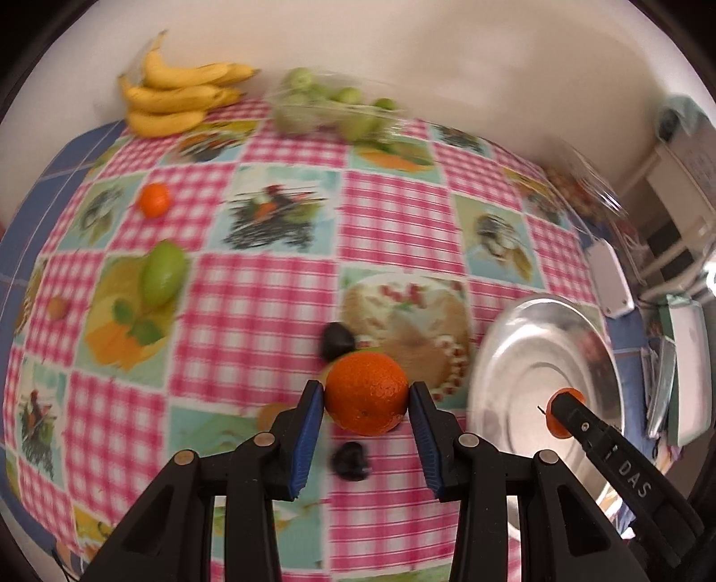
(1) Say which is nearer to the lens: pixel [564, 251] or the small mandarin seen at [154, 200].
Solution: The small mandarin seen at [154, 200].
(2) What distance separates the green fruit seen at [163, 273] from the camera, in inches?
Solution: 6.5 inches.
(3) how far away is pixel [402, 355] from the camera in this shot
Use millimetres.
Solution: 208 millimetres.
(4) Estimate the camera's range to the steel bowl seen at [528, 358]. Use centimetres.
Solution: 22.8 centimetres.
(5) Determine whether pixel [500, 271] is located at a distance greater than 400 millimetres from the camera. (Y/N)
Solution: N.
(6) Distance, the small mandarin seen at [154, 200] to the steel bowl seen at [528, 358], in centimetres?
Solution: 39.2 centimetres.
